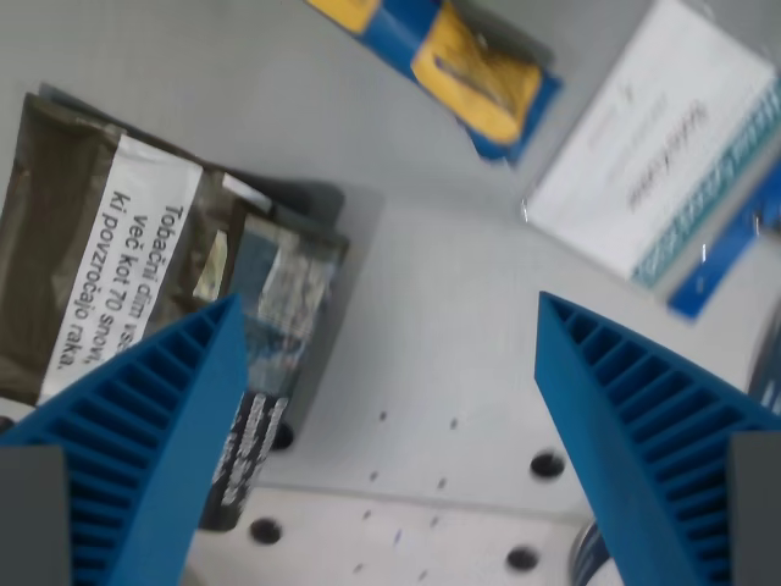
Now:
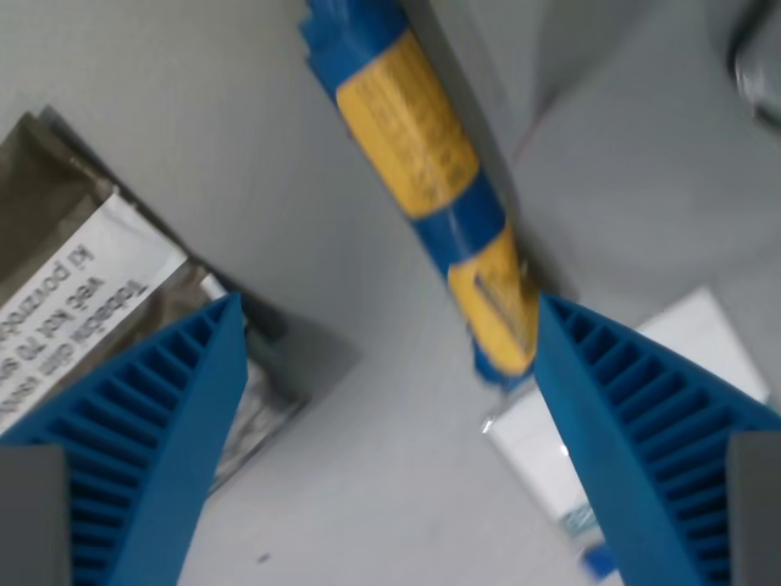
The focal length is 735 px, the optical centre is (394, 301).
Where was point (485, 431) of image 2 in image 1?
[526, 222]
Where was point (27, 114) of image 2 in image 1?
[28, 94]
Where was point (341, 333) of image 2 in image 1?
[357, 182]
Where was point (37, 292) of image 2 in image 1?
[99, 246]
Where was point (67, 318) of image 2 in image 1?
[132, 260]
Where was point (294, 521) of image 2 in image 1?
[393, 373]
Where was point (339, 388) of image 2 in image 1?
[378, 234]
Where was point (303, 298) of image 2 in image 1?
[311, 163]
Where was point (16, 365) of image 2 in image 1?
[111, 319]
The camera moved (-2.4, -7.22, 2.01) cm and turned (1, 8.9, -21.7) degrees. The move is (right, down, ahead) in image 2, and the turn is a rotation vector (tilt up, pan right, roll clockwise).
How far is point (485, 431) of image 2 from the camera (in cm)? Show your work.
Match in image 1: (526, 222)
Lens distortion: small
With the camera's turn undone = (526, 222) rotated by (-1, -8.9, 21.7) degrees = (430, 268)
Parallax in y = 268 - 431 = -163 px
Pixels from centre = 268 - 301 = -33 px
Depth = (focal length * move down - pixels from centre * move ahead) / parallax = (735 * (-7.22) - (-33) * 2.01) / (-163) = (-5306.7 - (-66.33)) / (-163) = -5240.37 / (-163) = 32.1 cm
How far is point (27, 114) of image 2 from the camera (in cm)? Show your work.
Match in image 1: (28, 94)
Lens distortion: small
With the camera's turn undone = (28, 94) rotated by (-1, -8.9, 21.7) degrees = (-8, -62)
Parallax in y = -62 - 114 = -176 px
Pixels from centre = -62 - 301 = -363 px
Depth = (focal length * move down - pixels from centre * move ahead) / parallax = (735 * (-7.22) - (-363) * 2.01) / (-176) = (-5306.7 - (-729.63)) / (-176) = -4577.07 / (-176) = 26.0 cm
